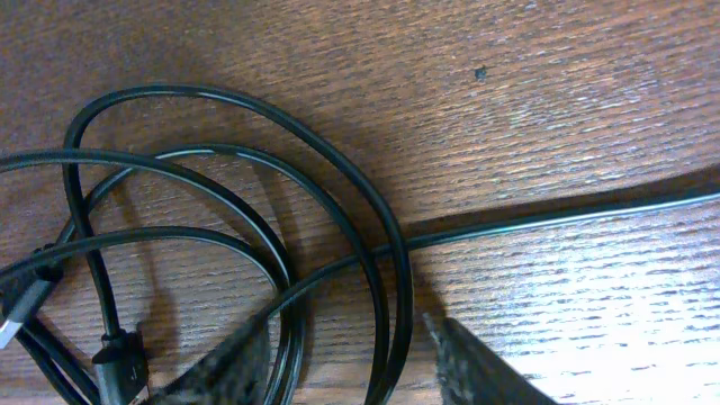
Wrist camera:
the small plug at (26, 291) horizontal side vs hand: Left.
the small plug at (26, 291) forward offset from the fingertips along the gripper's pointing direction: 1.7 cm.
